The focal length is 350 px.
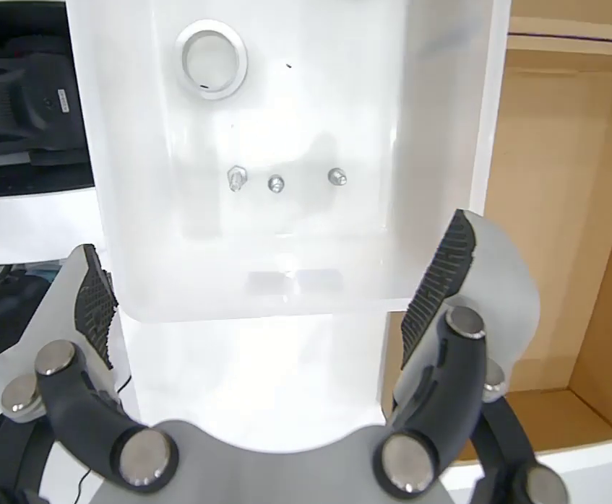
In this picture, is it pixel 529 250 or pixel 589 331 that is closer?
pixel 529 250

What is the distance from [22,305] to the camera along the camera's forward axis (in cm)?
75.5

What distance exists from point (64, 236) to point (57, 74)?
291 millimetres

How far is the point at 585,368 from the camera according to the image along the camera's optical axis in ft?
1.178

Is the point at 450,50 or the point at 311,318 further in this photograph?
the point at 311,318

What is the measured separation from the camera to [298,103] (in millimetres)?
243

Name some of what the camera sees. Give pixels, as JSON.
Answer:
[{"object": "clear tray", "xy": [457, 157]}]

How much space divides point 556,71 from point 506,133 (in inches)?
2.25

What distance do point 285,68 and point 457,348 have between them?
0.721ft

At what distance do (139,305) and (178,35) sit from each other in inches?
6.67

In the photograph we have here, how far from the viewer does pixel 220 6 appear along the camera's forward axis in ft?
0.702

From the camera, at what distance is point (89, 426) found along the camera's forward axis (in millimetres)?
65

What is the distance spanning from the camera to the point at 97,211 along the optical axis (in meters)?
0.588

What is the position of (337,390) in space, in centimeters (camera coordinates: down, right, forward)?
(13.5, 2.6, 34.8)

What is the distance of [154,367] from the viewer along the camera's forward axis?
319 millimetres

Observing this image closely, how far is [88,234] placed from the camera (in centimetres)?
60.5

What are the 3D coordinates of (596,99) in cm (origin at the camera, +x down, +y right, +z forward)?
(-11.9, 22.9, 26.7)

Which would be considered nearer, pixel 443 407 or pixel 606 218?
pixel 443 407
